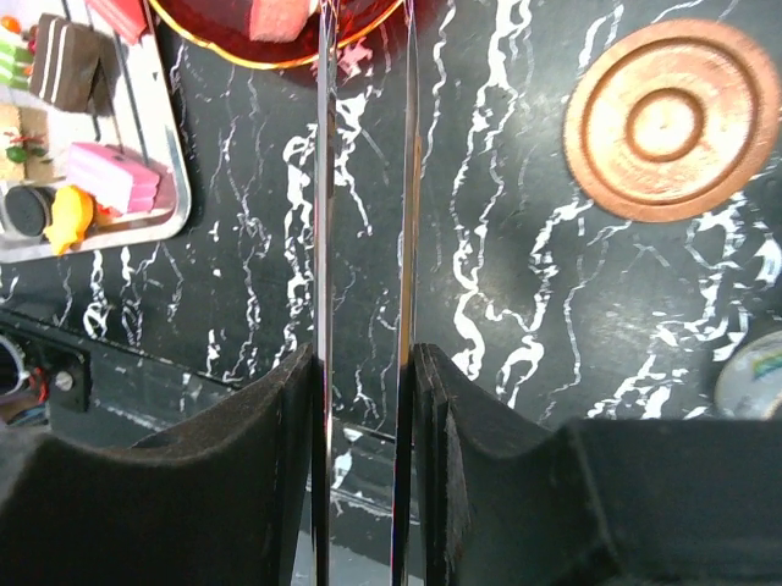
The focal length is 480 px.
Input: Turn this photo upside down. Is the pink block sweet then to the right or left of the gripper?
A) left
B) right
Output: B) right
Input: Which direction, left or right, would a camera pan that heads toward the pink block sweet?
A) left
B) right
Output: A) left
